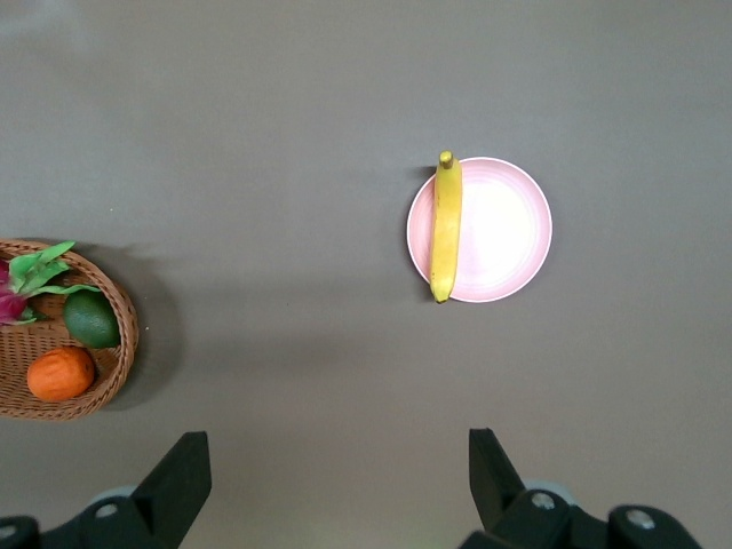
Measured in the wrist cam image, the banana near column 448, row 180's vertical distance from the end effector's aim line is 13.4 cm up.
Measured against the claw, the banana lies right.
In the pointing direction, the distance still to close between the jaws and the banana is 40.5 cm.
